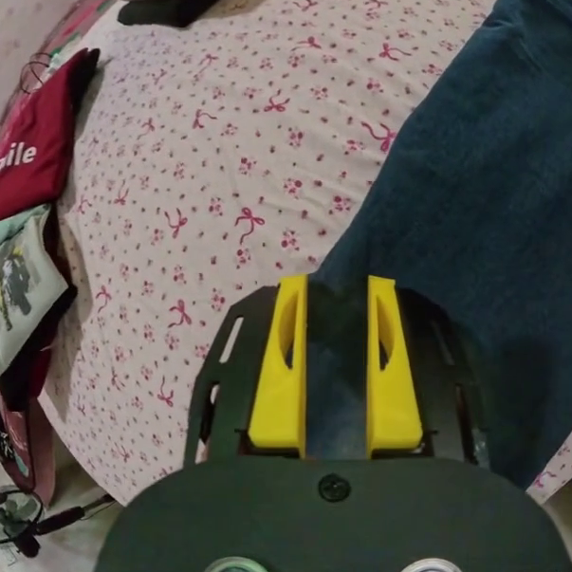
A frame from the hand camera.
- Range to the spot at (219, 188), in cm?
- approximately 23.8 centimeters
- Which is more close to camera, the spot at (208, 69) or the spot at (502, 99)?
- the spot at (502, 99)
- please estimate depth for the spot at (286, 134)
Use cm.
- approximately 21.7 centimeters
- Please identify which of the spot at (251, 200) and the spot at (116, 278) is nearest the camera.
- the spot at (251, 200)
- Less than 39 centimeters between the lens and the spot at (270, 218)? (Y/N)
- Y
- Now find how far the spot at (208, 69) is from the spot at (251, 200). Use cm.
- approximately 19.4 centimeters
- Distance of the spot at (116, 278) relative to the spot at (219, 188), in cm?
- approximately 16.4 centimeters
